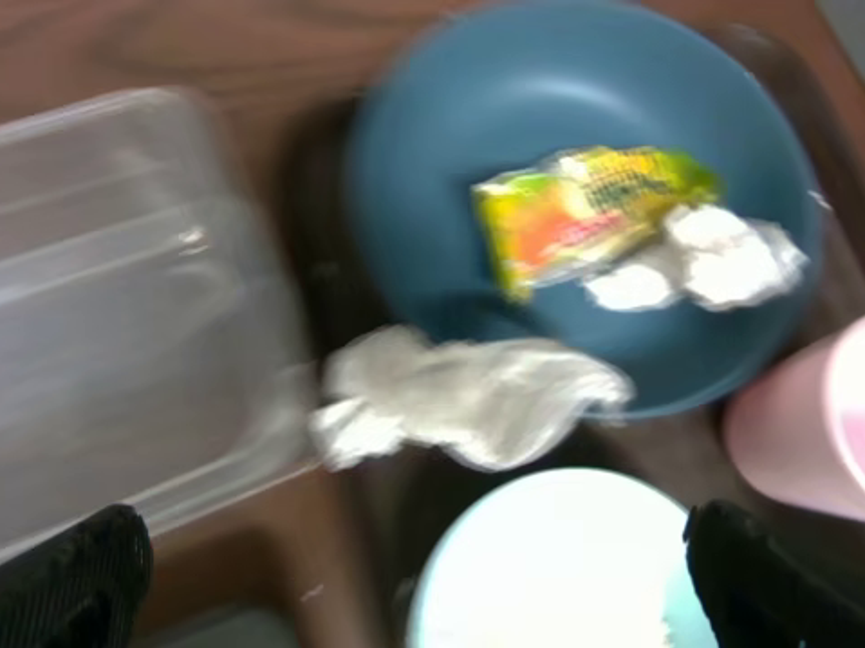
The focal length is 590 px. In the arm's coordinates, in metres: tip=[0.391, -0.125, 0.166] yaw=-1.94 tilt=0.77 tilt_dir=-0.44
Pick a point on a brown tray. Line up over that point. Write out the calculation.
Brown tray: pixel (416, 490)
Spot straight below the gripper: (382, 521)
Error right in the picture ≈ 0.014 m
Error up in the picture ≈ 0.013 m
Picture right, in the arm's axes = (cos(yaw), sin(yaw)) = (cos(-1.94), sin(-1.94)) = (-0.361, -0.933)
Picture up, in the arm's axes = (-sin(yaw), cos(yaw)) = (0.933, -0.361)
Move = error right × picture right + error up × picture up = 0.014 × (-0.361, -0.933) + 0.013 × (0.933, -0.361) = (0.007, -0.018) m
Goal = tip + move = (0.391, -0.125) + (0.007, -0.018) = (0.398, -0.143) m
Distance to move = √(0.007² + (-0.018)²) = 0.019 m
Lined up before the move (within 0.02 m)? 0.019 < 0.02, so yes
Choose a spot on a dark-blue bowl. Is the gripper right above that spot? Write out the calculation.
Dark-blue bowl: pixel (537, 80)
Spot straight below the gripper: (382, 521)
Error right in the picture ≈ 0.073 m
Error up in the picture ≈ 0.217 m
Picture right, in the arm's axes = (cos(yaw), sin(yaw)) = (cos(-1.94), sin(-1.94)) = (-0.361, -0.933)
Picture up, in the arm's axes = (-sin(yaw), cos(yaw)) = (0.933, -0.361)
Move = error right × picture right + error up × picture up = 0.073 × (-0.361, -0.933) + 0.217 × (0.933, -0.361) = (0.176, -0.146) m
Goal = tip + move = (0.391, -0.125) + (0.176, -0.146) = (0.567, -0.271) m
Distance to move = √(0.176² + (-0.146)²) = 0.229 m
Lined up (within 0.02 m)? 0.229 ≥ 0.02, so no
